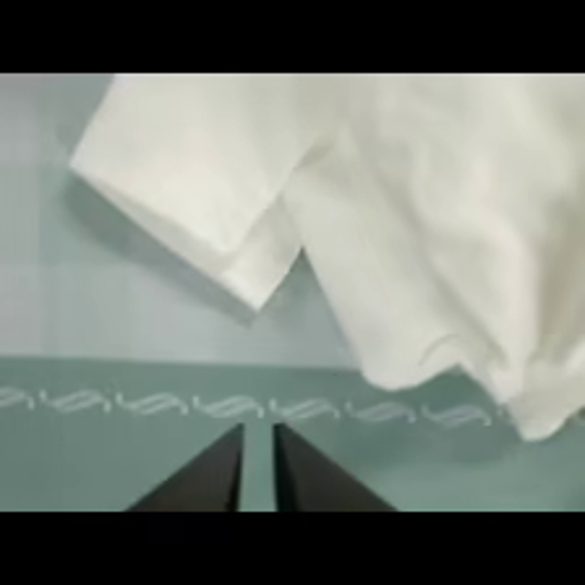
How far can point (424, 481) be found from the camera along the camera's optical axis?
0.962 ft

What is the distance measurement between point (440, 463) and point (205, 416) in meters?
0.117

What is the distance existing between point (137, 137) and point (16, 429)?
0.148 metres

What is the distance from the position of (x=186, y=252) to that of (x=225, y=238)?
1.8 centimetres

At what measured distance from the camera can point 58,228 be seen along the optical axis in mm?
265

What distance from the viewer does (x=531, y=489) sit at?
296 mm

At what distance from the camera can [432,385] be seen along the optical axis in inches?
11.22

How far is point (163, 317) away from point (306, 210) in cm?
8.1

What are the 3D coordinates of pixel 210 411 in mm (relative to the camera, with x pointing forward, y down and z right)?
(285, 41, -21)

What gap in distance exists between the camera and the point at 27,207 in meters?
0.263

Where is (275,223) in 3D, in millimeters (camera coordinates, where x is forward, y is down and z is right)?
(262, -45, 9)

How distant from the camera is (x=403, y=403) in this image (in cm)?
28.6

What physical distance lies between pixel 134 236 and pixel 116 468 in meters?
0.112

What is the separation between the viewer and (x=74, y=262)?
26.9 centimetres

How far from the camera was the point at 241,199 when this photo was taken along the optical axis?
256mm

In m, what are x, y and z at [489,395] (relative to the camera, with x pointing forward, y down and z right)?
(0.287, 0.034, 0.113)

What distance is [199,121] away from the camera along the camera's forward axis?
248 millimetres

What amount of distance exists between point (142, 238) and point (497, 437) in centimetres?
19.3
